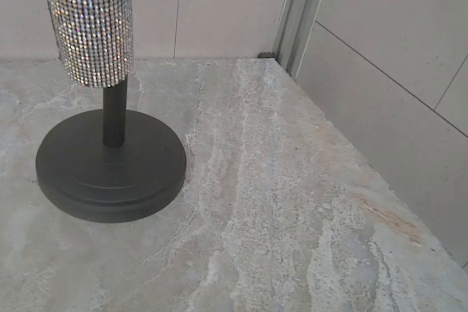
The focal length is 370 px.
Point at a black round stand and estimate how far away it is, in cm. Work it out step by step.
Pixel: (109, 159)
Endpoints: (57, 206), (165, 124)
Size in pixels = sqrt((165 - 57)^2 + (206 - 124)^2) = 136 px
Real size ≈ 11.1 cm
Distance = focal length * real size / size in pixels = 370 * 11.1 / 136 = 30.2 cm
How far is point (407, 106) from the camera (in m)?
0.351
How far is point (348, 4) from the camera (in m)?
0.413
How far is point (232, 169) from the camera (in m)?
0.310
